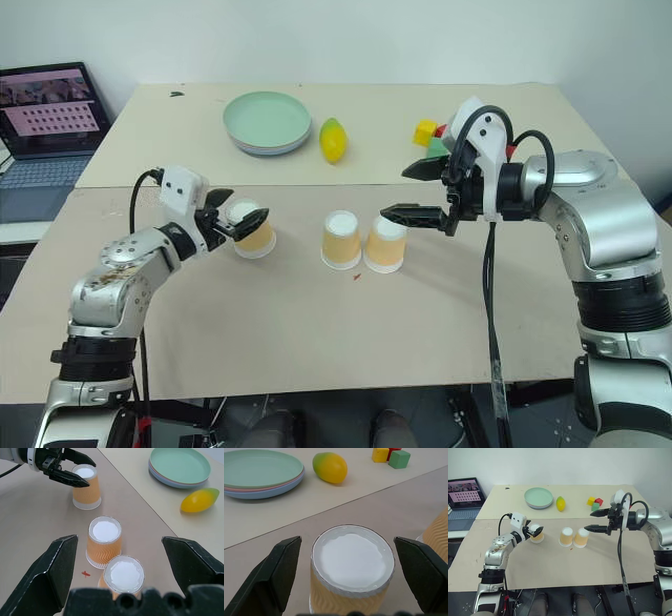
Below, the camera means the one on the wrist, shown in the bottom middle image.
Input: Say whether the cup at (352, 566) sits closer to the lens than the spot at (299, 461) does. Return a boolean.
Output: true
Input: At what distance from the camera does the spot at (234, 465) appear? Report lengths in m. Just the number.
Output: 0.318
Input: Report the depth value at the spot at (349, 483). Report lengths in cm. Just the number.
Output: 34.5
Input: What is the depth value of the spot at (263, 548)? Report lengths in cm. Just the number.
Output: 19.4
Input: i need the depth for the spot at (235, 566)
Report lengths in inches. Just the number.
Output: 6.7
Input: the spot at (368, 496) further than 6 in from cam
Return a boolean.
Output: true
